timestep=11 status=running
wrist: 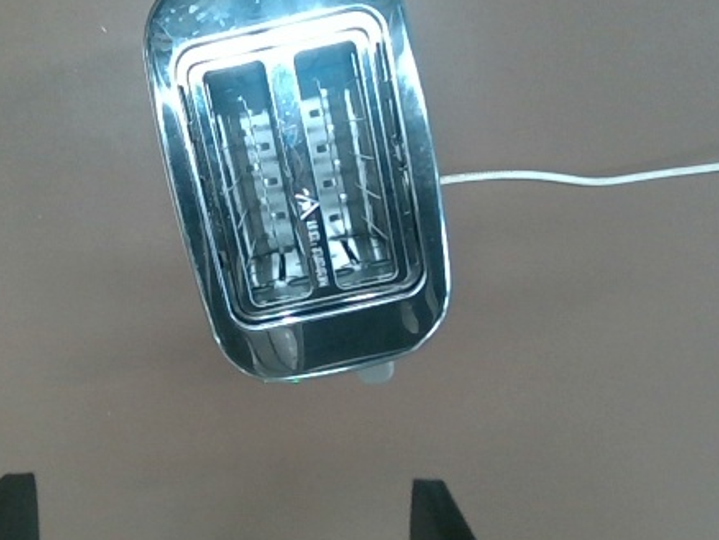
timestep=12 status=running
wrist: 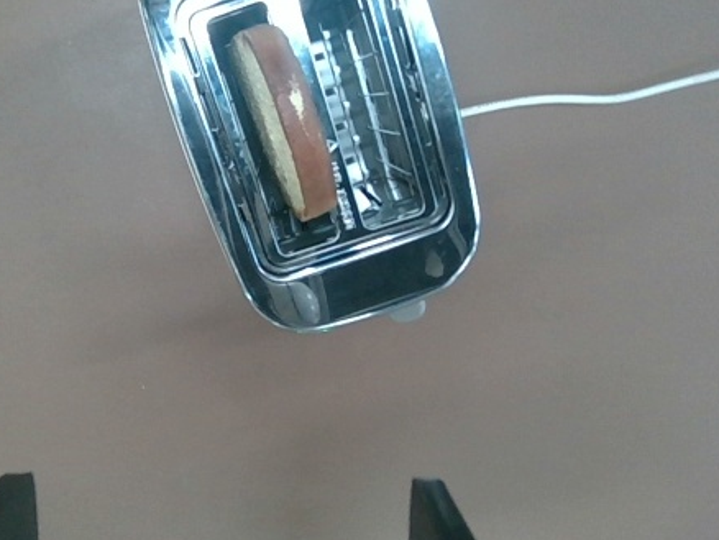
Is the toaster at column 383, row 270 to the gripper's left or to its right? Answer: right
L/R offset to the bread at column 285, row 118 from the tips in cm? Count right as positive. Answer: +1.9
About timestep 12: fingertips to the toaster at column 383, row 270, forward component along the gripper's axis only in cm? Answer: 21.6
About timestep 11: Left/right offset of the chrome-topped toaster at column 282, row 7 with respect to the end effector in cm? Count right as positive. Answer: +1.9
